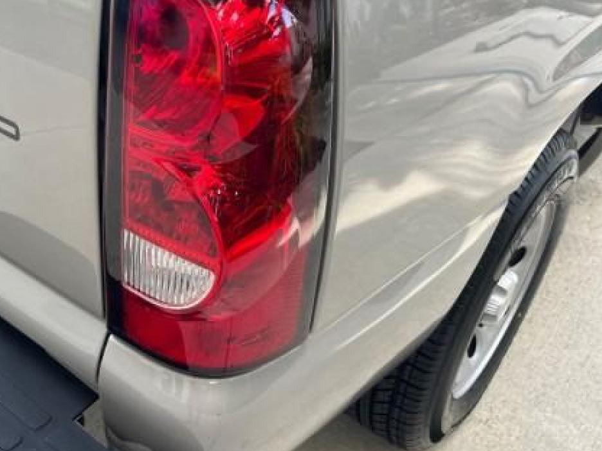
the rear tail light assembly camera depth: 1098 mm
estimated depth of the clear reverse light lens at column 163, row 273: 1164 mm
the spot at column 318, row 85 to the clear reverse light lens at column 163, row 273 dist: 242 mm
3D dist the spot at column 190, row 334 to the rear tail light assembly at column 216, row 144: 202 mm
